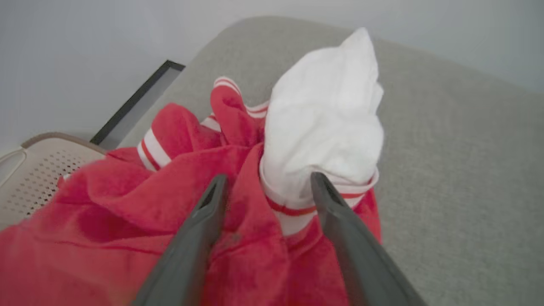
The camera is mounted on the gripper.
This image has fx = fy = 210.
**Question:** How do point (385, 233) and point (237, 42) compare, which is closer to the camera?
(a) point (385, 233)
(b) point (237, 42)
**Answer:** a

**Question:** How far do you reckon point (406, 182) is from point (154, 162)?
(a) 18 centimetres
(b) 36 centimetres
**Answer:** a

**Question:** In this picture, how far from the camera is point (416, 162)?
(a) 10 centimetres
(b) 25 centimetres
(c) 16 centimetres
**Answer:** c

